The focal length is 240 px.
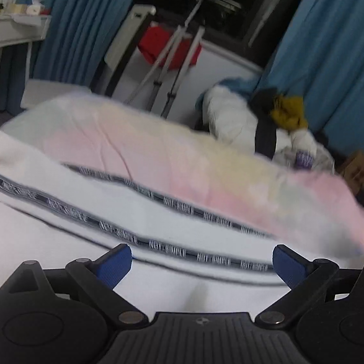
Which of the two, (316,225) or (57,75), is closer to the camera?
(316,225)

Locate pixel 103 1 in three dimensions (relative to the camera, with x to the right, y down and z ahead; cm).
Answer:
(-53.3, -116.0, 117.6)

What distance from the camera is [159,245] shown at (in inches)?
10.11

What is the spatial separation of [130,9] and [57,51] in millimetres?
574

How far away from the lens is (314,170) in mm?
1186

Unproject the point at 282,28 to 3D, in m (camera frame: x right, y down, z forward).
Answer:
(0.716, -1.159, 1.417)

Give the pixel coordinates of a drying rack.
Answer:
(174,49)

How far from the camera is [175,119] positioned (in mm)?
1673

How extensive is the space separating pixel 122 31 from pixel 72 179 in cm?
121.9

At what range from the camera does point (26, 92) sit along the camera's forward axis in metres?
0.980

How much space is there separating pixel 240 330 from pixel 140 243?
0.667ft

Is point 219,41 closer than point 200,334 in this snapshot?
No

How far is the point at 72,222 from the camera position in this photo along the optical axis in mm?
215

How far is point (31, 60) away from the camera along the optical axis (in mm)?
1325

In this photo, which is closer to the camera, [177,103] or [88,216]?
[88,216]

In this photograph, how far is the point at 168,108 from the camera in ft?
4.458

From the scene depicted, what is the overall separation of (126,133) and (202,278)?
301mm

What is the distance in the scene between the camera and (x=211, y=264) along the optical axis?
0.264 meters
